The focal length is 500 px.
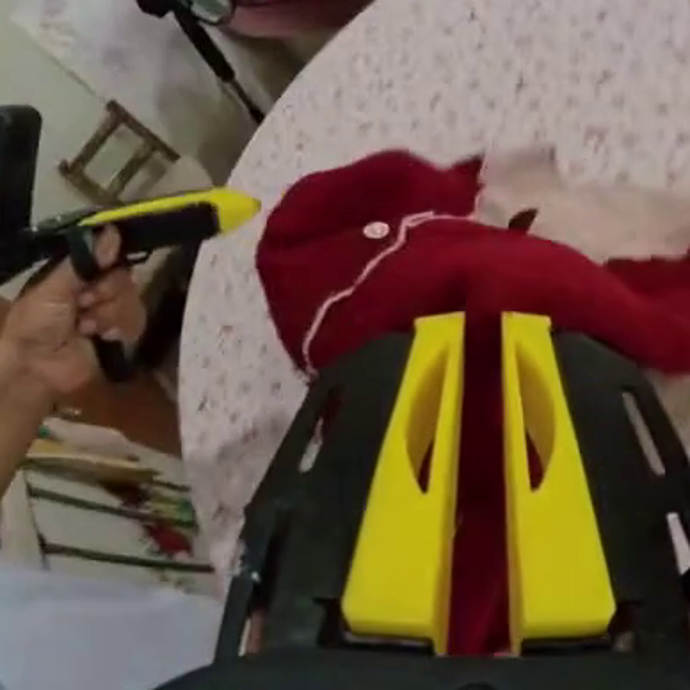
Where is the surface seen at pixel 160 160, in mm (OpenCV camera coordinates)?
(-771, -723, 1924)

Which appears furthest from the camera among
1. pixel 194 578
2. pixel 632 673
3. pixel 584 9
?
pixel 194 578

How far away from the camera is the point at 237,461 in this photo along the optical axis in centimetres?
53.1

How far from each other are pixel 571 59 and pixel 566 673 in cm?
60.6

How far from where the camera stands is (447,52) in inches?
24.44

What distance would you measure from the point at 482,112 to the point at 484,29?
0.629 feet

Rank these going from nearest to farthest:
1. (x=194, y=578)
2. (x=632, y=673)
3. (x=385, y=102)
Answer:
1. (x=632, y=673)
2. (x=385, y=102)
3. (x=194, y=578)

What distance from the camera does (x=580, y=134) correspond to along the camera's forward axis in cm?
42.3

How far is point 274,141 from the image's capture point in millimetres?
784

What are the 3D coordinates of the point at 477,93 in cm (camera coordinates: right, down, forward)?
(14.8, -30.4, 54.1)

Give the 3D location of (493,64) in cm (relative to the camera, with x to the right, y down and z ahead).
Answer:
(17.2, -35.4, 54.9)

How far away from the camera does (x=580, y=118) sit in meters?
0.431

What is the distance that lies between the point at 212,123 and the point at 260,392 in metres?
1.806

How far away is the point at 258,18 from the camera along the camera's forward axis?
1.708 m

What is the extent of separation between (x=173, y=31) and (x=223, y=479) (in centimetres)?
191.4

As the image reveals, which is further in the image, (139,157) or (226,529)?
(139,157)

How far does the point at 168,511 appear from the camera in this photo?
1.068m

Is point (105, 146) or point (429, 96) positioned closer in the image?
point (429, 96)

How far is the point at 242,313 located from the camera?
2.063ft

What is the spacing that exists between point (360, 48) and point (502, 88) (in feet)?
1.180

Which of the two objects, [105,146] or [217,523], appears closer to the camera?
[217,523]

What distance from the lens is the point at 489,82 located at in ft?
1.765

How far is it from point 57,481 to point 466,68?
3.262 ft
